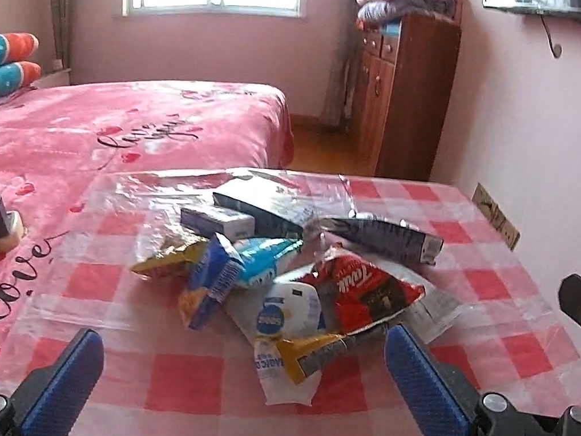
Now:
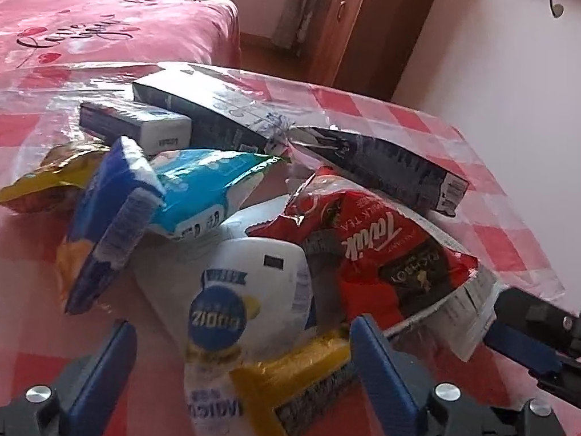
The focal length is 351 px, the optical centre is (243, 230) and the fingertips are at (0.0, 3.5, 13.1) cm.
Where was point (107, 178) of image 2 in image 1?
[213, 257]
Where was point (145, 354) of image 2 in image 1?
[232, 350]
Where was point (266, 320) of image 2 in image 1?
[294, 321]
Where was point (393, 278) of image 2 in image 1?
[368, 301]
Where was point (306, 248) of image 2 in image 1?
[319, 288]
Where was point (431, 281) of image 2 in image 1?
[392, 302]
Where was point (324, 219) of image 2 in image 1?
[328, 272]
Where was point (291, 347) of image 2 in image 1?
[309, 335]
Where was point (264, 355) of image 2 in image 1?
[293, 337]
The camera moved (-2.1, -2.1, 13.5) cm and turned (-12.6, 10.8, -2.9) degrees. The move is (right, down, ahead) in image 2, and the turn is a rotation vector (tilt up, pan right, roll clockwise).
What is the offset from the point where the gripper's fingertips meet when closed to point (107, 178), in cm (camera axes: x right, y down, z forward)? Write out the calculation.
Match in image 1: (213, 257)
Lens distortion: too large to triangulate
Depth by eye ≈ 13.1 cm
Right of the camera ≈ -5.4 cm
Down from the camera ≈ -2.1 cm
From the fingertips = (right, down, depth) − fingertips = (-5.4, -2.1, 13.1) − (0.0, 3.5, 13.1) = (-5.4, -5.6, 0.0) cm
Would closing now pinch that exact spot? no
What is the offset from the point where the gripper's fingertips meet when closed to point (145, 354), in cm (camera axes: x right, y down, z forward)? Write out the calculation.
Match in image 1: (232, 350)
Lens distortion: large, but it mostly cancels out here
With the camera's turn undone = (232, 350) rotated by (12.6, -10.8, 2.9) degrees = (162, 268)
Disparity in y = 268 − 354 = -86 px
Pixels from centre = 268 − 230 = 38 px
Depth = (focal length × move down − pixels from centre × move ahead) / disparity = (351 × (-2.1) − 38 × 13.5) / (-86) = (-737.1 − 513) / (-86) = -1250.1 / (-86) = 14.5 cm
Right of the camera ≈ -4.3 cm
Down from the camera ≈ 5.5 cm
From the fingertips = (right, down, depth) − fingertips = (-4.3, 5.5, 14.5) − (0.0, 3.5, 13.1) = (-4.3, 2.0, 1.4) cm
Would closing now pinch that exact spot? no
